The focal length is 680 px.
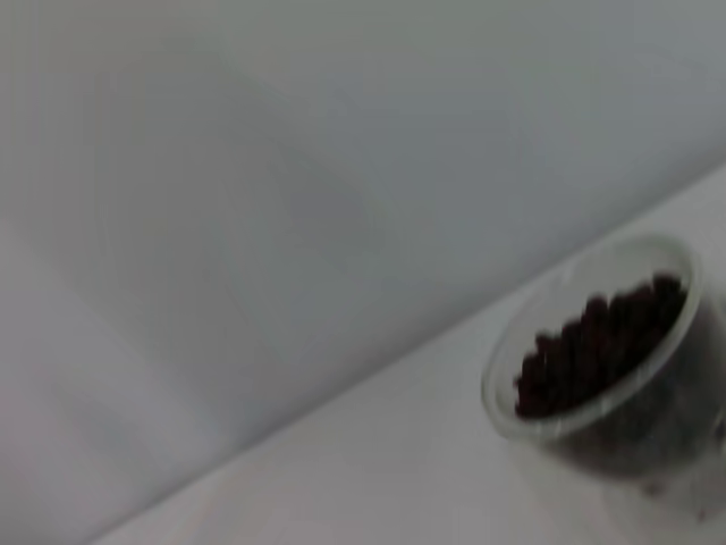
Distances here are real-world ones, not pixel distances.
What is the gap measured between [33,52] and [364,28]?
0.240 meters

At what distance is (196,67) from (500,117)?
0.681ft

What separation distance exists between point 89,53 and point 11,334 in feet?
1.000

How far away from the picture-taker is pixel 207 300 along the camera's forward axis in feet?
1.920

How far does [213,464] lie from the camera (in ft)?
2.313

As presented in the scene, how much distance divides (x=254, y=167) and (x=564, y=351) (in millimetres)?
311

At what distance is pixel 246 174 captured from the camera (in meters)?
0.510

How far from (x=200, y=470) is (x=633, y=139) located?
52.9cm

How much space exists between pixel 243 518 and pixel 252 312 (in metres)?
0.166

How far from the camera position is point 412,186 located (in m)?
0.489

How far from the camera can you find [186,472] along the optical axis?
28.47 inches

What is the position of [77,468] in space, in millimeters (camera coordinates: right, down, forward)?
(-319, 211, 755)

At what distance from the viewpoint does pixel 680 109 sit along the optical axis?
41.7 centimetres

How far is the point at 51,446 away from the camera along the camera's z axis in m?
0.741

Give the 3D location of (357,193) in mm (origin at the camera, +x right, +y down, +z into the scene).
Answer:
(-9, -59, 501)

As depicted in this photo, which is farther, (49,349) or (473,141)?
(49,349)

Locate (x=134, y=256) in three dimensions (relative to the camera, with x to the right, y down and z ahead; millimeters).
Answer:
(-196, -15, 574)

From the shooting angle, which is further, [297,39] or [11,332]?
[11,332]

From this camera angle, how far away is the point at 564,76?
0.422 meters

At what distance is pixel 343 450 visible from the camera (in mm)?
507
